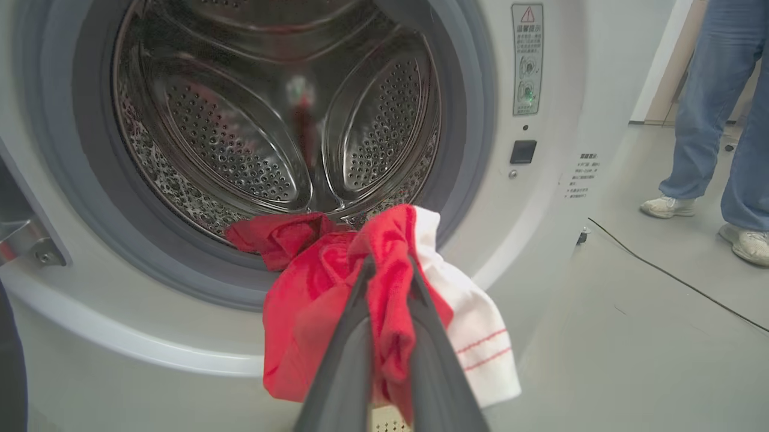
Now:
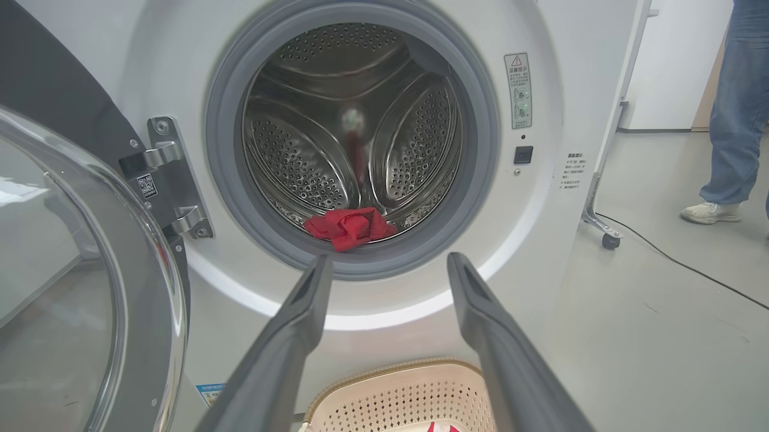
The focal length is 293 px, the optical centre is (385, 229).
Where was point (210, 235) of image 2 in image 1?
[61, 262]
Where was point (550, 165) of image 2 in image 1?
[556, 167]
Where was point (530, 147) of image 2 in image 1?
[532, 142]
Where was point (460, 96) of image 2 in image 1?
[443, 62]
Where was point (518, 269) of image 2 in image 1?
[502, 292]
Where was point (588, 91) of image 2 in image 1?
[617, 69]
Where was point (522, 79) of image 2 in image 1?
[532, 44]
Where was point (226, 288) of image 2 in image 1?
[102, 333]
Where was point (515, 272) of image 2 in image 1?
[498, 296]
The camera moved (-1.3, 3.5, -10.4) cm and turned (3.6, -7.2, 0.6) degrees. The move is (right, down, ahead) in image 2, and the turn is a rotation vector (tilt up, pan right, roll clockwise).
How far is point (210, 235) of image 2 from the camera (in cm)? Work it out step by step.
Same point in image 1: (61, 262)
Lens distortion: too large to triangulate
Depth ≈ 34.7 cm
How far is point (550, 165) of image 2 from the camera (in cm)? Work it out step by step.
Same point in image 1: (556, 167)
Lens distortion: small
Corrected for the turn = (556, 167) rotated by (-3.6, 7.2, -0.6) degrees = (606, 179)
Disparity in x = 606 - 550 = 56 px
Pixels from centre = 606 - 385 = 221 px
Depth = (focal length × move right - pixels from centre × move ahead) / disparity = (293 × (-1.3) - 221 × (-10.4)) / 56 = (-380.9 - (-2298.4)) / 56 = 1917.5 / 56 = 34.2 cm
